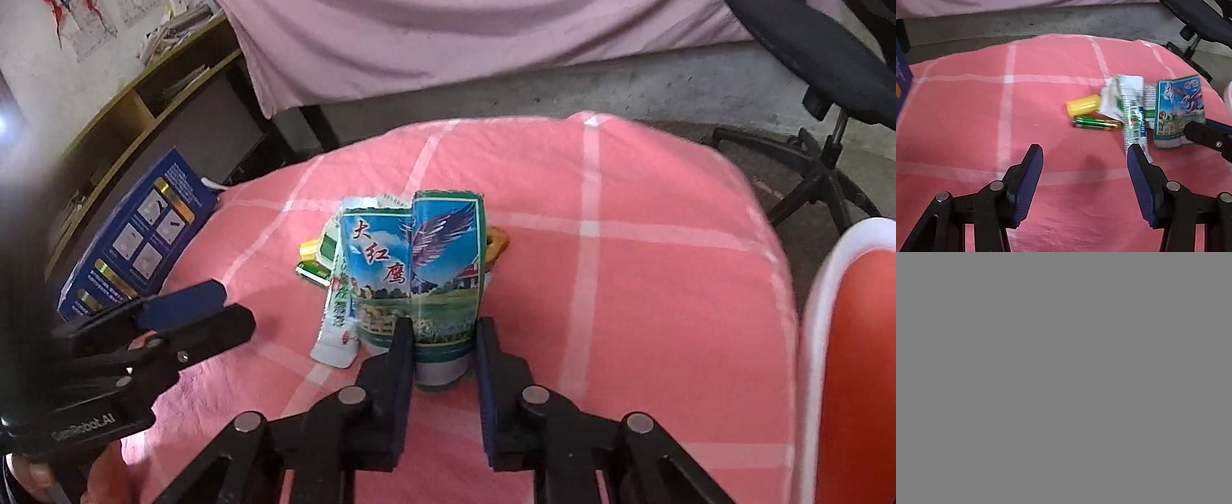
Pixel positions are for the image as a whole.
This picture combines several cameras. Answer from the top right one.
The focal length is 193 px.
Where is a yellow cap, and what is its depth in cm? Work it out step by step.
Location: (1084, 105)
Edges: (1067, 111), (1100, 101)
Size in the image = √((1100 − 1067)² + (111 − 101)²) = 34 px
Actual size ≈ 3.0 cm
Distance from the camera = focal length × actual size / size in the image = 193 × 3.0 / 34 = 17.0 cm
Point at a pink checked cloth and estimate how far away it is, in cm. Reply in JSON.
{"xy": [1051, 83], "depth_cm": 19.0}
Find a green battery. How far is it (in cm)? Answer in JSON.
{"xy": [1096, 123], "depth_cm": 16.2}
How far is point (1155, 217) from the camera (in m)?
0.06
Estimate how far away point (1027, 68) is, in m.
0.20
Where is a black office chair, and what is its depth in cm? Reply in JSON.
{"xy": [1208, 13], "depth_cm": 57.4}
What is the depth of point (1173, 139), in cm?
14.9
